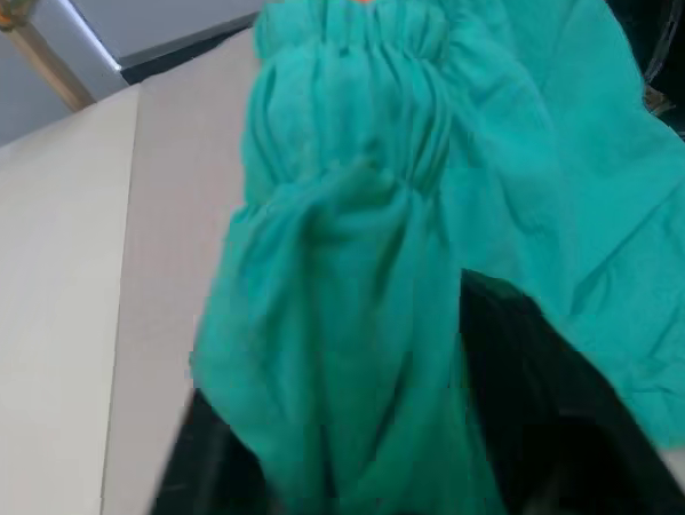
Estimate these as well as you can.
[request] What's the depth of the point at (x=125, y=101) in this frame in centimeters? Roughly is fine. Answer in JSON.
[reply] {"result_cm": 56}
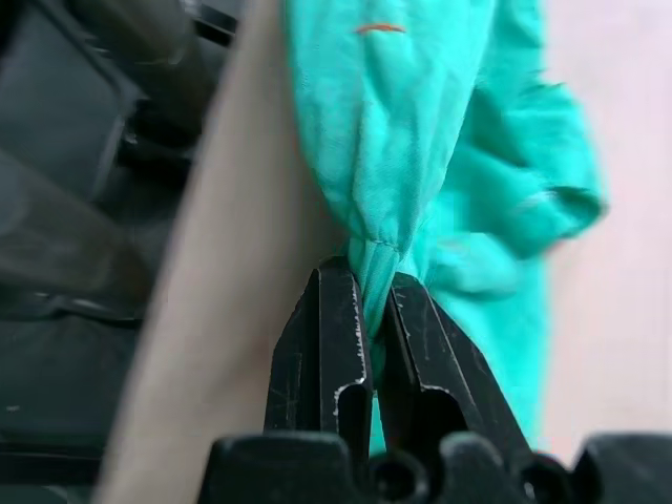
[request] What's the depth of the point at (x=171, y=78) in this frame in centimeters? Roughly is fine. Answer in JSON.
[reply] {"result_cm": 45}
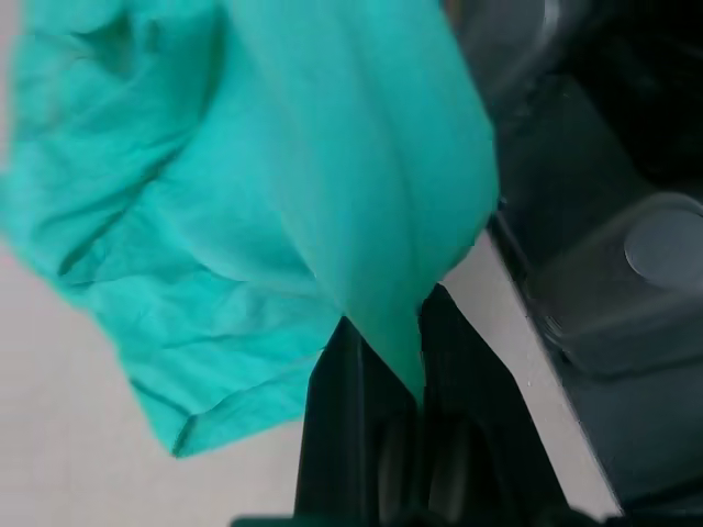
[request] What's the depth of the point at (x=197, y=443) in this frame in centimeters? Roughly is fine. Answer in JSON.
[reply] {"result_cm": 18}
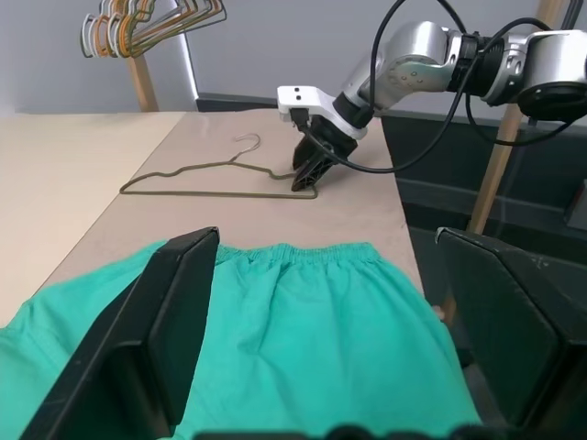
[request] What's the depth of the point at (x=219, y=373) in this frame in centimeters? Roughly is fine. Answer in JSON.
[reply] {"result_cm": 26}
